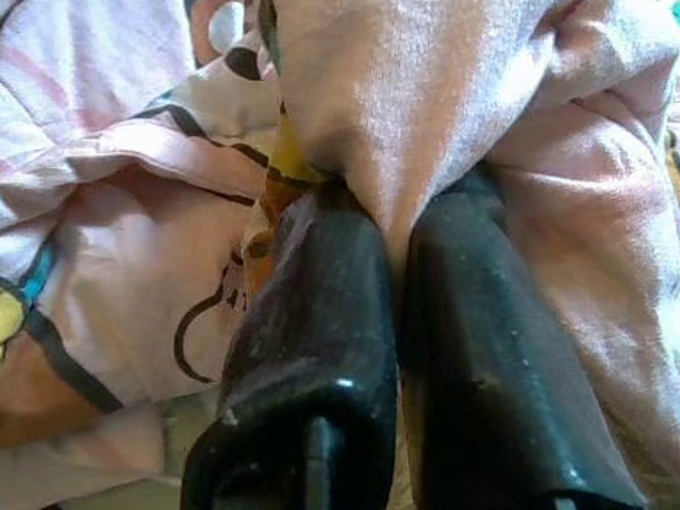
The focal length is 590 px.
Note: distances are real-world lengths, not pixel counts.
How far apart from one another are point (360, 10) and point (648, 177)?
6.5 centimetres

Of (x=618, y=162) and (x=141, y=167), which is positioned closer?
(x=618, y=162)

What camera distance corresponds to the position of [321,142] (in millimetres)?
78

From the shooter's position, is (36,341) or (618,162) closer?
(618,162)

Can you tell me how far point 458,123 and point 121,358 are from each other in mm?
233

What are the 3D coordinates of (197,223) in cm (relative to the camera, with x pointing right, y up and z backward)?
(-6.7, 1.5, -27.8)

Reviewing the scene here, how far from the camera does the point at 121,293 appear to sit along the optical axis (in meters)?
0.263

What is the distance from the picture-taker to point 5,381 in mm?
259

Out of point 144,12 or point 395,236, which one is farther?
point 144,12

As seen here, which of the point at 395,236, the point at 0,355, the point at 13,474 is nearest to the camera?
the point at 395,236

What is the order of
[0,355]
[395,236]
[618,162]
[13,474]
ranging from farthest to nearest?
[13,474], [0,355], [618,162], [395,236]

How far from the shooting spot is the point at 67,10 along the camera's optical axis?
1.112 feet

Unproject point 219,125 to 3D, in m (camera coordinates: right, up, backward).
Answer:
(-0.063, 0.068, -0.303)

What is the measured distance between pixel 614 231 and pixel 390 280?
0.175ft

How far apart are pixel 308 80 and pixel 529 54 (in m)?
0.034

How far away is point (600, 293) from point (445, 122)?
0.052m

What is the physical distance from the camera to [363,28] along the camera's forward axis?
7.6 cm

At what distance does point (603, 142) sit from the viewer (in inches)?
4.02

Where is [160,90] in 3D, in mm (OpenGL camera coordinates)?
(-104, 95, -336)

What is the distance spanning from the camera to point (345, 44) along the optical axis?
0.251 feet

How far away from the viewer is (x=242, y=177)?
290mm

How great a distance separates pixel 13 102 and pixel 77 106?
0.029 meters

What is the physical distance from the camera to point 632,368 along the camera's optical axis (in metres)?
0.104
